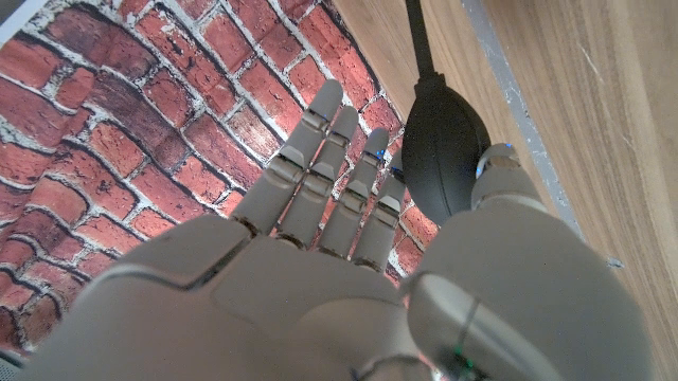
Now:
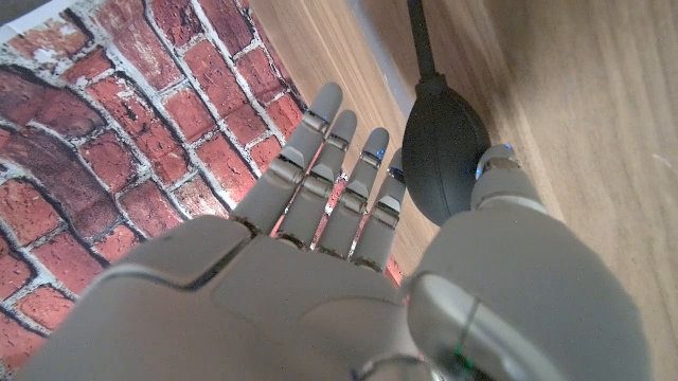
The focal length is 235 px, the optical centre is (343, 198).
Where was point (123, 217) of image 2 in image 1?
[190, 149]
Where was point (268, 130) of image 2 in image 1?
[303, 50]
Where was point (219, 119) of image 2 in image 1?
[255, 44]
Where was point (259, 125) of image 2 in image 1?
[293, 46]
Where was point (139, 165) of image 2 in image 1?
[193, 100]
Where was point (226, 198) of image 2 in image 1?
[273, 125]
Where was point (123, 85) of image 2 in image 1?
[164, 18]
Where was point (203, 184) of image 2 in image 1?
[251, 113]
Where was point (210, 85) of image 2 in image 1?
[241, 6]
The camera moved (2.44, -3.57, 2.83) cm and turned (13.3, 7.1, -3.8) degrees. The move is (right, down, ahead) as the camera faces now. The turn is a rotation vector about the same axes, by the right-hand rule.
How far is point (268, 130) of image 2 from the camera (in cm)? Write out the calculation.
In image 1: (303, 50)
Lens distortion: small, but non-square pixels can throw off triangulation
Depth by eye ~ 44.8 cm
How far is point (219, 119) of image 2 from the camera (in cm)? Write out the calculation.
In image 1: (255, 44)
Lens distortion: small, but non-square pixels can throw off triangulation
Depth by eye ~ 43.8 cm
